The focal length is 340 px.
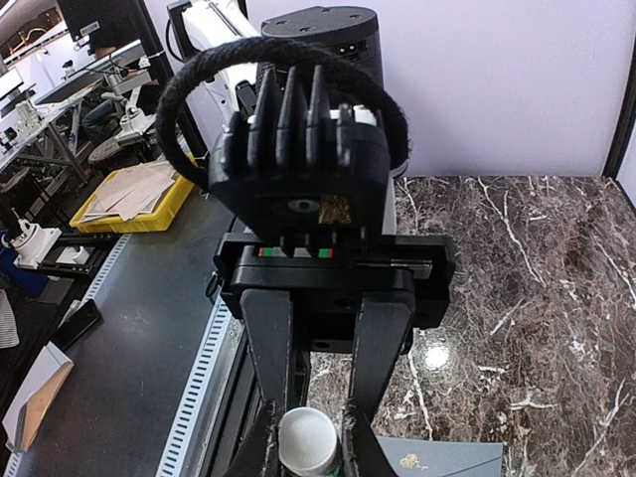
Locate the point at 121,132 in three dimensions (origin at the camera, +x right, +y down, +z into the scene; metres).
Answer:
(-0.763, -0.436, 1.204)

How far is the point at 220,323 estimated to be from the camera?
0.545 metres

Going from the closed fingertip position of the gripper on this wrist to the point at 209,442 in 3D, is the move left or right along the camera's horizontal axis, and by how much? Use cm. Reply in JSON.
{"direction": "left", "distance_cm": 14.0}

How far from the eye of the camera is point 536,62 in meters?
0.494

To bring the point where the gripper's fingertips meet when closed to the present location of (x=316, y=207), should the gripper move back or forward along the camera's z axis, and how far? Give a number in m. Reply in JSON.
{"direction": "back", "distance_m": 0.022}

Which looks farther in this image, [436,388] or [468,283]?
[468,283]

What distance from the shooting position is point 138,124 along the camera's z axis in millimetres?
1191

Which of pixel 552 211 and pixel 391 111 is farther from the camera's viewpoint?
pixel 552 211

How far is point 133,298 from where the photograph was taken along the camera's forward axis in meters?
0.627

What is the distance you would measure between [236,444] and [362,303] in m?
0.398

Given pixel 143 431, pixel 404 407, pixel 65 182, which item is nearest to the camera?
pixel 404 407

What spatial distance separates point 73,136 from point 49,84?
661mm

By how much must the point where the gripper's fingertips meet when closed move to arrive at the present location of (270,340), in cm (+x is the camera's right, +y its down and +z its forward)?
(-1.4, -1.6, 2.5)

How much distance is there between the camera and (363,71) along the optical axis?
0.060 metres

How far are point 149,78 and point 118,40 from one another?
13.6cm

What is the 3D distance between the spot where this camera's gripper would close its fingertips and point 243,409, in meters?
0.400

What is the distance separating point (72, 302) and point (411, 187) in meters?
0.817

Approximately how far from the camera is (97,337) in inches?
22.65

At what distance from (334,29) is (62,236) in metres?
1.035

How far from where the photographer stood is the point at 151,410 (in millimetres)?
452

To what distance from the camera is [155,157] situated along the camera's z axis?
122.8cm

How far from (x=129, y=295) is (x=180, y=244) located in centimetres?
15.7

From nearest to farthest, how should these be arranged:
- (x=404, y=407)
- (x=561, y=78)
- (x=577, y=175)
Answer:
(x=404, y=407) < (x=561, y=78) < (x=577, y=175)

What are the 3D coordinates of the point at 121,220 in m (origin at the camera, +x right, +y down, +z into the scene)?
(-0.445, -0.046, 0.730)

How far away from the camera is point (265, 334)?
11.9 centimetres

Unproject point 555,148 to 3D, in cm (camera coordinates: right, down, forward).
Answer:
(55.0, -20.3, 60.6)

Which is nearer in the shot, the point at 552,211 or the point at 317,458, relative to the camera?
the point at 317,458
